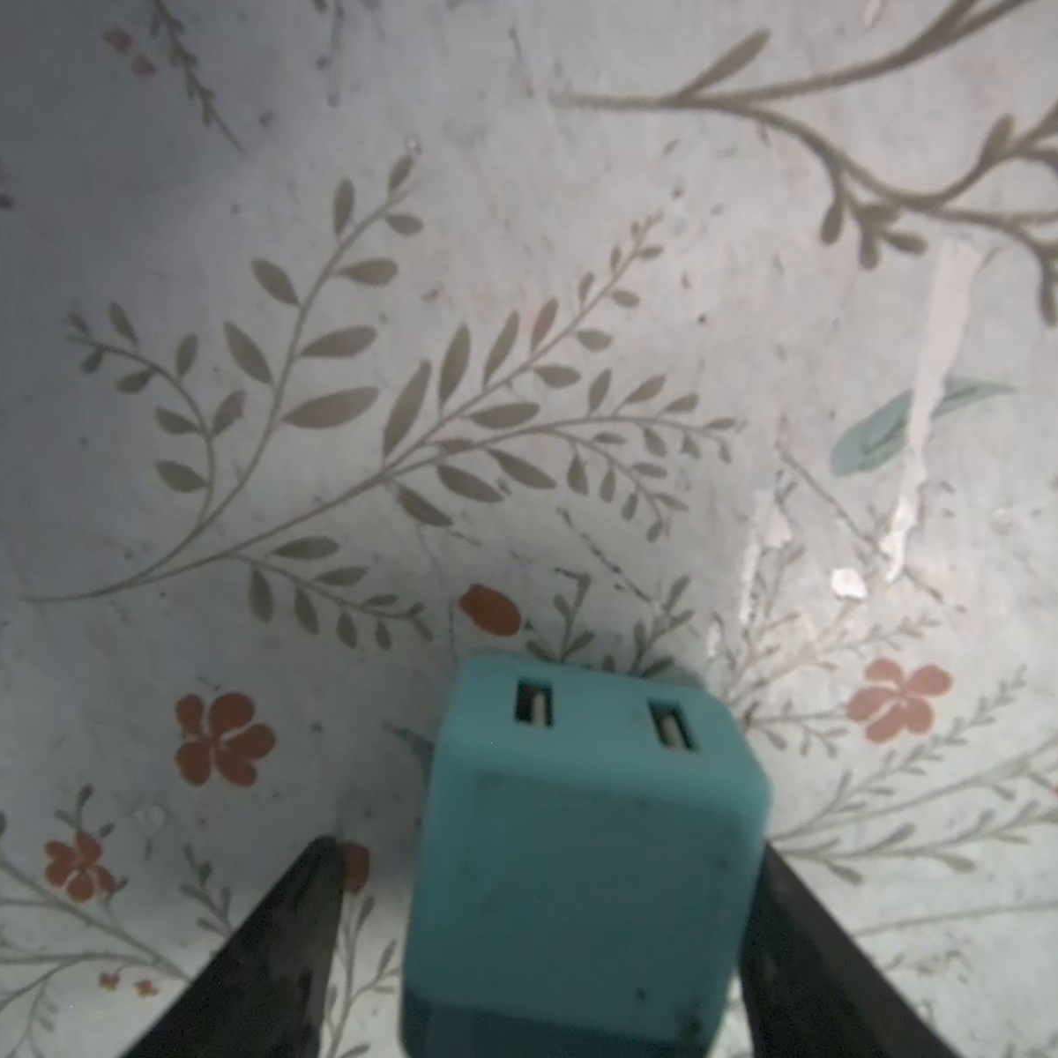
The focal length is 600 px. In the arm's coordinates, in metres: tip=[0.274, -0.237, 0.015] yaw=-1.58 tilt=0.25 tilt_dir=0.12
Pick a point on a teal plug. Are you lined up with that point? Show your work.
Teal plug: pixel (579, 879)
Going straight down, the gripper lands at: (530, 872)
Error right in the image ≈ 0.007 m
Error up in the image ≈ 0.018 m
Image right, in the arm's axes = (cos(yaw), sin(yaw)) = (cos(-1.58), sin(-1.58)) = (-0.009, -1.000)
Image up, in the arm's axes = (-sin(yaw), cos(yaw)) = (1.000, -0.009)
Move = error right * image right + error up * image up = 0.007 * (-0.009, -1.000) + 0.018 * (1.000, -0.009) = (0.018, -0.007) m
Goal = tip + move = (0.274, -0.237) + (0.018, -0.007) = (0.292, -0.244) m
Length of the move = sqrt(0.018^2 + (-0.007)^2) = 0.019 m
Lined up (within 0.02 m)? 0.019 < 0.02, so yes
